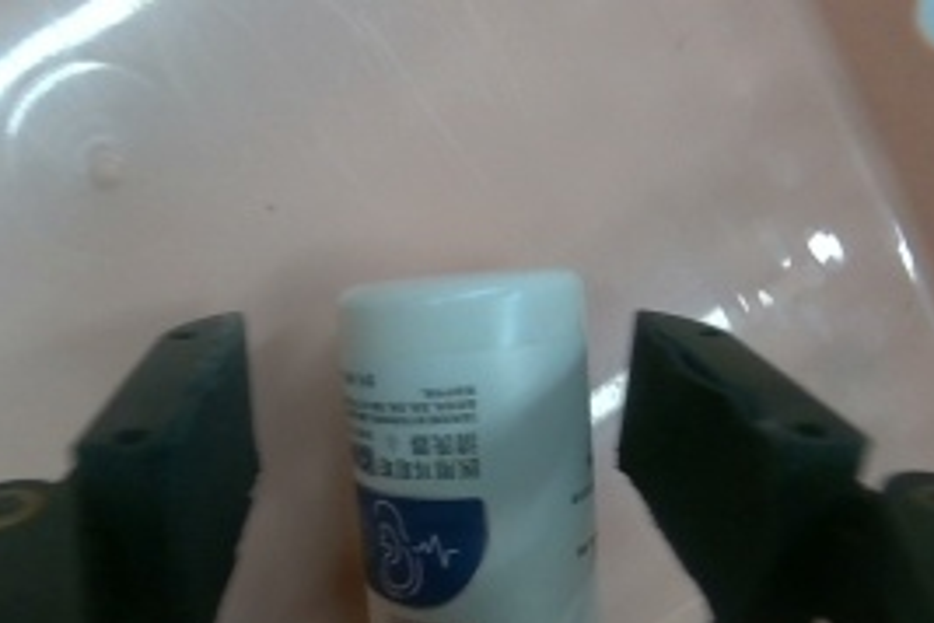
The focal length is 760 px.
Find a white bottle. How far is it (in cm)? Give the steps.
Location: (463, 344)
Edge pixels: (366, 563), (593, 551)
Size in the image = √((593 - 366)² + (563 - 551)²) = 227 px
True size ≈ 2.7 cm
Distance from the camera = focal length × true size / size in the image = 760 × 2.7 / 227 = 9.0 cm
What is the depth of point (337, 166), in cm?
10.7
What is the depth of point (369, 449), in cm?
9.0
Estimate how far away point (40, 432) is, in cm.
10.8
